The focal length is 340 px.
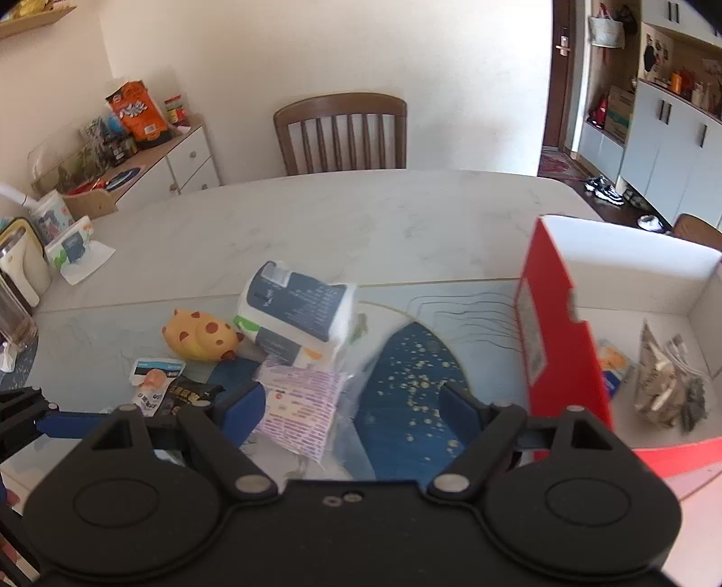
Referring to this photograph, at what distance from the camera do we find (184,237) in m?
0.48

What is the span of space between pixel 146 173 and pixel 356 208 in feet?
2.15

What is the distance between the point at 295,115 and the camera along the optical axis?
971mm

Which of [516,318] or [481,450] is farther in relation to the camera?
[516,318]

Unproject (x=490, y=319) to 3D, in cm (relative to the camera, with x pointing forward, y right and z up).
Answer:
(31.9, 13.6, -0.8)

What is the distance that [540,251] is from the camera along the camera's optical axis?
0.830ft

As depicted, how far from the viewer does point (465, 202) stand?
0.47 m

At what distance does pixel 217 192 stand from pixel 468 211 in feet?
1.48

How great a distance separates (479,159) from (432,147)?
7.41 inches

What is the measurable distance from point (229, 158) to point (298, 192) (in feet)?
2.67

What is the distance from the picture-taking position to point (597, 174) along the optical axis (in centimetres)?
201.5

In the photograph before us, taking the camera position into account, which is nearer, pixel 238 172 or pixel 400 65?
pixel 400 65

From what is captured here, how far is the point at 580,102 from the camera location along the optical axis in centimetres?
189.9

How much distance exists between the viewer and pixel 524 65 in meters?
0.82

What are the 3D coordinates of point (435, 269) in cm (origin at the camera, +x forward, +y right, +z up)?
(37.5, 9.2, 4.7)

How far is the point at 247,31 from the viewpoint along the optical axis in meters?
0.77

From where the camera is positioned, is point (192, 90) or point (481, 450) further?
point (192, 90)

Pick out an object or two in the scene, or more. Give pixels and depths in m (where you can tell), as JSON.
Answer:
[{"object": "grey-patterned bag", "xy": [668, 389]}, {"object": "cluttered tabletop", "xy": [316, 212], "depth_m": 0.482}, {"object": "red box", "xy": [560, 352], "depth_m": 0.204}]
